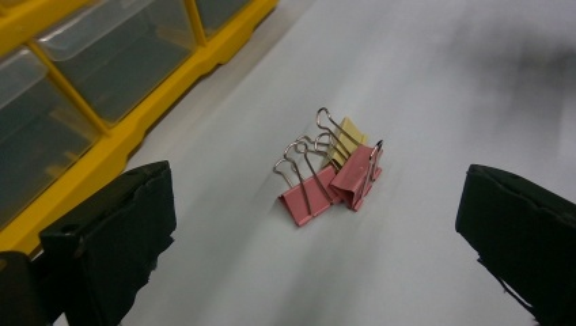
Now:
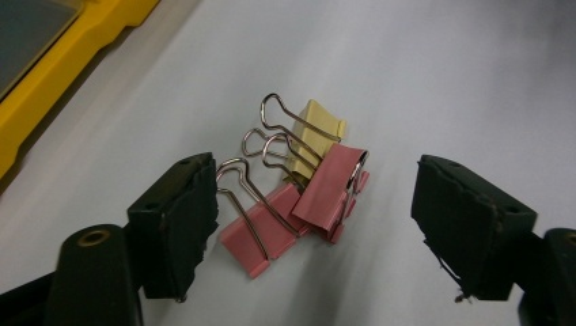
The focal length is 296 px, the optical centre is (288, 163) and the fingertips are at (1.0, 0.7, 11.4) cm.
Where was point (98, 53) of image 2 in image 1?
[196, 79]
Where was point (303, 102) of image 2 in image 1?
[340, 118]
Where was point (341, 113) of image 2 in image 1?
[364, 130]
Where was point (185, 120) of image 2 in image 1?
[255, 126]
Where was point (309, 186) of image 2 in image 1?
[342, 168]
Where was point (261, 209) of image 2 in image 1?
[311, 179]
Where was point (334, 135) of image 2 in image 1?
[359, 142]
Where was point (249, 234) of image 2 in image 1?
[302, 195]
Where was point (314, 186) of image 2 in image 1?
[346, 167]
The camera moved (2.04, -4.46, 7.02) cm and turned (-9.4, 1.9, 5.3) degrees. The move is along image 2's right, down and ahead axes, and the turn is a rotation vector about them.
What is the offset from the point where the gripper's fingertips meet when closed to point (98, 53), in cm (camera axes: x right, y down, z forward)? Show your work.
In image 1: (196, 79)
Lens distortion: small
With the camera's turn undone = (196, 79) rotated by (9.4, -1.9, -5.3) degrees = (169, 32)
Parallax in x = 169 - 98 = 71 px
Pixels from centre = 169 - 288 = -119 px
Depth = (focal length · move right - pixels from centre · move ahead) / parallax = (296 · 2.04 - (-119) · 7.02) / 71 = (603.84 - (-835.38)) / 71 = 1439.22 / 71 = 20.3 cm
Right of the camera ≈ -13.2 cm
Down from the camera ≈ -7.6 cm
Offset = (right, down, depth) - fingertips = (-13.2, -7.6, 20.3) - (1.0, 0.7, 11.4) = (-14.2, -8.3, 8.9) cm
Between the fingers? no
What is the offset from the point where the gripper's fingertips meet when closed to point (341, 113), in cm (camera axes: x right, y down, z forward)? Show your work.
In image 1: (364, 130)
Lens distortion: small
With the camera's turn undone = (364, 130) rotated by (9.4, -1.9, -5.3) degrees = (350, 73)
Parallax in y = 73 - 113 = -40 px
Pixels from centre = 73 - 163 = -90 px
Depth = (focal length · move down - pixels from centre · move ahead) / parallax = (296 · (-4.46) - (-90) · 7.02) / (-40) = (-1320.16 - (-631.8)) / (-40) = -688.36 / (-40) = 17.2 cm
Right of the camera = (x - centre x) · depth / focal length = (341 - 288) · 17.2 / 296 = 3.1 cm
Down from the camera = (y - centre y) · depth / focal length = (113 - 163) · 17.2 / 296 = -2.9 cm
Offset = (right, down, depth) - fingertips = (3.1, -2.9, 17.2) - (1.0, 0.7, 11.4) = (2.1, -3.6, 5.8) cm
Between the fingers? no
